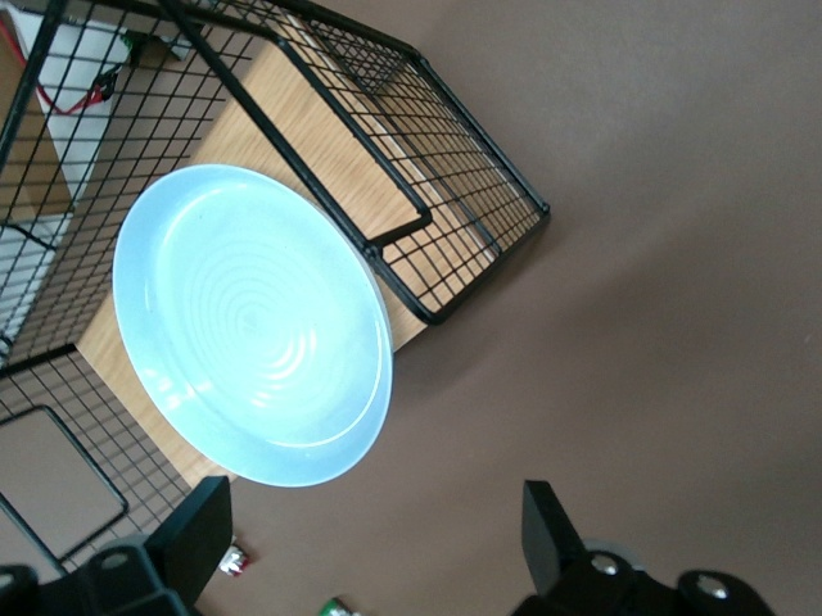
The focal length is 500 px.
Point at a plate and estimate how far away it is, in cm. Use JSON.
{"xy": [252, 317], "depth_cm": 28.2}
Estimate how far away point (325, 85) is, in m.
0.200
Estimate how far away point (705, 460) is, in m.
0.375
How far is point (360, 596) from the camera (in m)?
0.578
